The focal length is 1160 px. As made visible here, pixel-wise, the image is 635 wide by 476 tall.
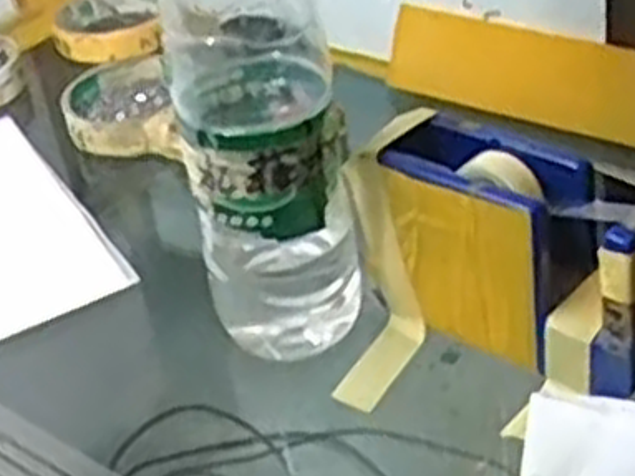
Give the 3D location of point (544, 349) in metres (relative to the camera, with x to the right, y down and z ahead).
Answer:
(0.090, 0.044, 0.460)

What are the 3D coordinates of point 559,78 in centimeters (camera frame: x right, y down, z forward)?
(13.3, -8.7, 62.7)

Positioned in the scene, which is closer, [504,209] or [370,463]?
[504,209]

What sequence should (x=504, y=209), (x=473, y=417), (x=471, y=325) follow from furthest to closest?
(x=473, y=417) → (x=471, y=325) → (x=504, y=209)

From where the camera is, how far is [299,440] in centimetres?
69.6

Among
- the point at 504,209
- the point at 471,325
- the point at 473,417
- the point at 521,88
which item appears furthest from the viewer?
the point at 473,417

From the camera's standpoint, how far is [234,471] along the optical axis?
0.669m

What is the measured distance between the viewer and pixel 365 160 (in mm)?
479

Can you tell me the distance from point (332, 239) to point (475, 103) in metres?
0.190

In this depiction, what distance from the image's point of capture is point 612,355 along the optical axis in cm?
43.7

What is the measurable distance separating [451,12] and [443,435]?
0.260m

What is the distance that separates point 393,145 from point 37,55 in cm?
51.1

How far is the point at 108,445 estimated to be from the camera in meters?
0.933

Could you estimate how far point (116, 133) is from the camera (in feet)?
2.214

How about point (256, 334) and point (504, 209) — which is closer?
point (504, 209)

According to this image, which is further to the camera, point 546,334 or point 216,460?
point 216,460

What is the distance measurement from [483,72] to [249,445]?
25.2cm

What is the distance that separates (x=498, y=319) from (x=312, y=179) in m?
0.095

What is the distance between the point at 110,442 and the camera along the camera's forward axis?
935 millimetres

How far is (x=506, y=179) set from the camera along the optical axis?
0.448 m

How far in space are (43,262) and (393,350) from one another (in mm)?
200

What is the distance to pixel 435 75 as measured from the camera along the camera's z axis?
68.0 cm

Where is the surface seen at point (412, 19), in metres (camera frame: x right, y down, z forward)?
(0.057, -0.132, 0.695)
